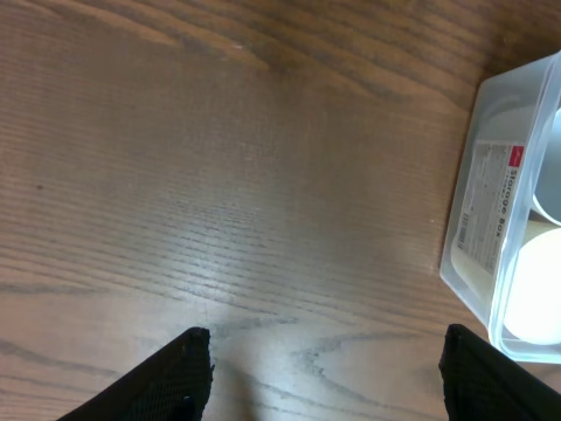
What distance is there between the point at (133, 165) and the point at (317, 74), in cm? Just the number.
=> 14.4
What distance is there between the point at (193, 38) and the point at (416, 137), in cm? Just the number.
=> 17.3
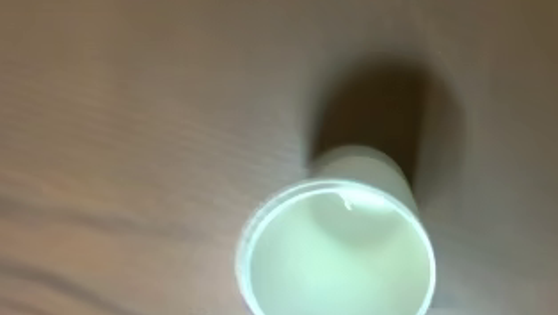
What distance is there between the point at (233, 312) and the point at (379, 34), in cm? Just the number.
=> 17.4
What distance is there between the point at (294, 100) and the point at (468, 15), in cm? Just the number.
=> 9.4
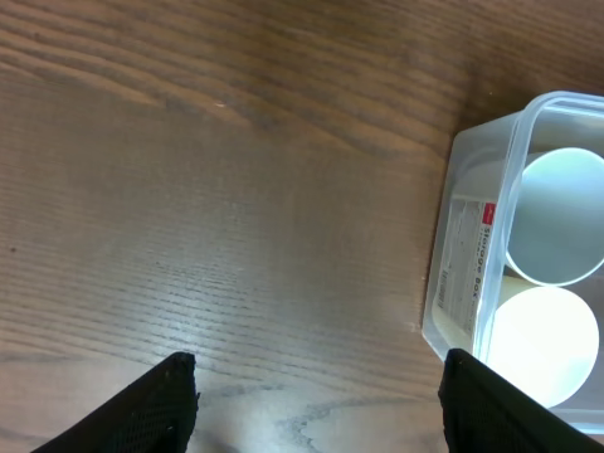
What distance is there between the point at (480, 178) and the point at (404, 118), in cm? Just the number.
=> 7.1
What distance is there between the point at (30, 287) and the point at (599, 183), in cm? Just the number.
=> 36.5
